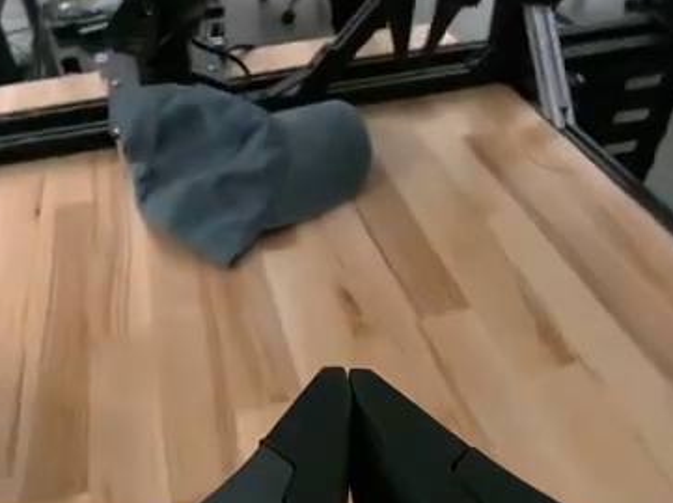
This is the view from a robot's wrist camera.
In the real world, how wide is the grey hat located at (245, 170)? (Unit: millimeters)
roughly 196 millimeters

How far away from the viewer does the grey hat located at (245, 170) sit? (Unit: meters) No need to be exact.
roughly 0.48 meters

